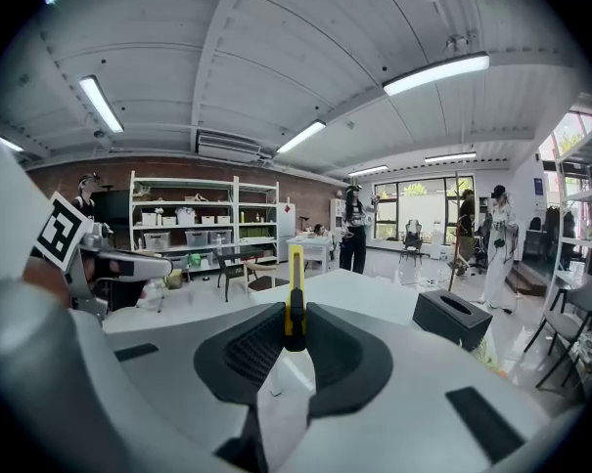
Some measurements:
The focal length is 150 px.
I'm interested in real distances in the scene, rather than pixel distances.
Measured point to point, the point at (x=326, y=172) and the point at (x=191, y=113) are 160.4 in apart.
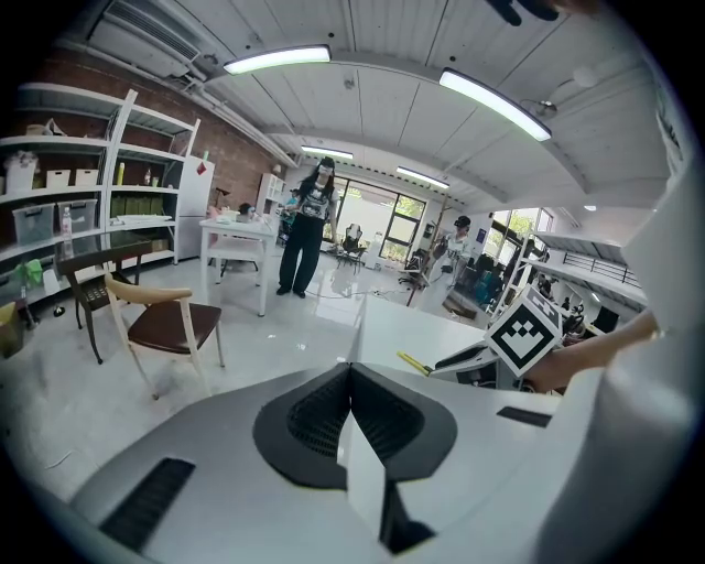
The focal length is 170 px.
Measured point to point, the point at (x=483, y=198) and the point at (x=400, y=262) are 113.2 in apart.
